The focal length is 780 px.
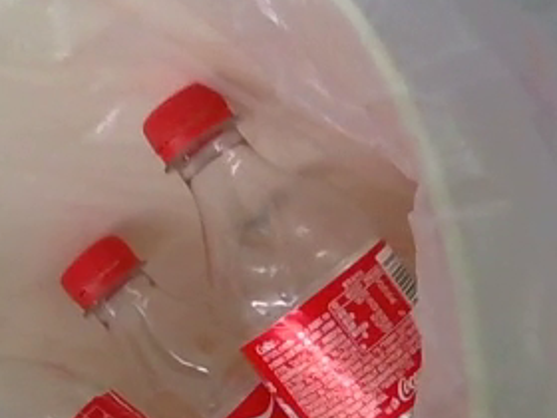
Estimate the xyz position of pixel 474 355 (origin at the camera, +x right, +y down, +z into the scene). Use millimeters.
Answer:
(24, 18, 97)

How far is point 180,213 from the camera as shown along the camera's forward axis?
0.998 ft

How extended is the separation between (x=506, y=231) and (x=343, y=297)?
0.141m

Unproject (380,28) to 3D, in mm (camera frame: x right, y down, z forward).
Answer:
(16, -28, 119)

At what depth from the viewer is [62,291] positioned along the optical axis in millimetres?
315

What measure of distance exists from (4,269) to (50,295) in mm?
20

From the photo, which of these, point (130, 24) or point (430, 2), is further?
point (130, 24)

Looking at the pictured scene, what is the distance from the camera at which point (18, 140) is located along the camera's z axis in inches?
11.15

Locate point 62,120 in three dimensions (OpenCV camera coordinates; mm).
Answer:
(-77, -32, 281)

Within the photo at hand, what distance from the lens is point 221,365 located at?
0.952 ft

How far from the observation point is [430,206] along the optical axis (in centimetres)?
10.5

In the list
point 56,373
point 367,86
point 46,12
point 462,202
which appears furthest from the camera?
point 56,373

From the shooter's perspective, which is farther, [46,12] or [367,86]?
[46,12]

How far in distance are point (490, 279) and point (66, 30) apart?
18.3 centimetres

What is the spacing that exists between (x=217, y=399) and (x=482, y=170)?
200mm

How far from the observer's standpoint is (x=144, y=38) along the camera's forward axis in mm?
252

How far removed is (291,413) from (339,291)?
0.044 m

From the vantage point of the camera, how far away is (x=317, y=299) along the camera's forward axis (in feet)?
0.808

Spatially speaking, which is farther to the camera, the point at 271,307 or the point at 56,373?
the point at 56,373

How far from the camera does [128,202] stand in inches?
12.05

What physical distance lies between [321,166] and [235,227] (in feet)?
0.120

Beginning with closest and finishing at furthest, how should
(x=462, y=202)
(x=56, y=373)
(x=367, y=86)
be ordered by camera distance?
1. (x=462, y=202)
2. (x=367, y=86)
3. (x=56, y=373)

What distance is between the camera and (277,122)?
271 millimetres
